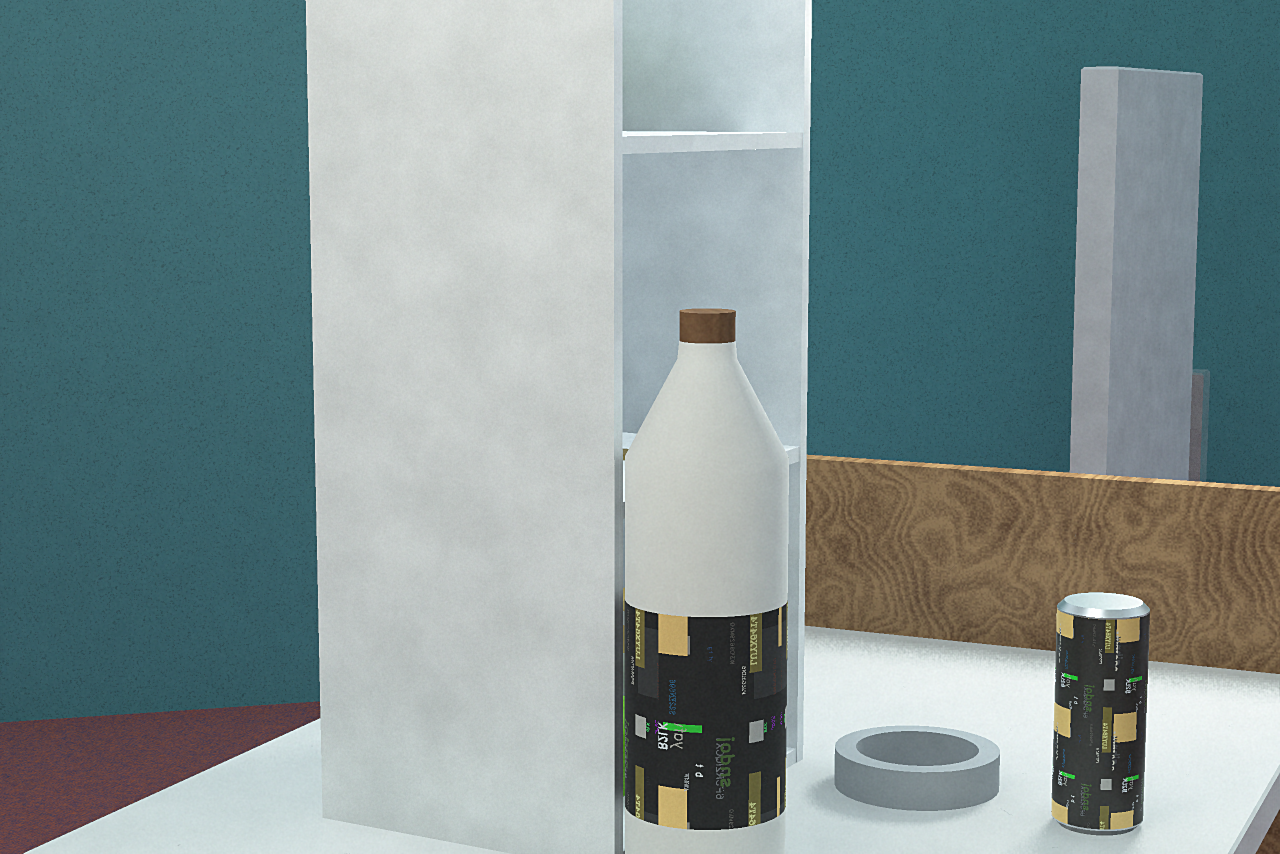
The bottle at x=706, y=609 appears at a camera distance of 1.15 metres.
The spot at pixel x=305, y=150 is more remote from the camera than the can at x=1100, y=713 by 2.71 metres.
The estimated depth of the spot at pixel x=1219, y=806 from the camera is 1.34 metres.
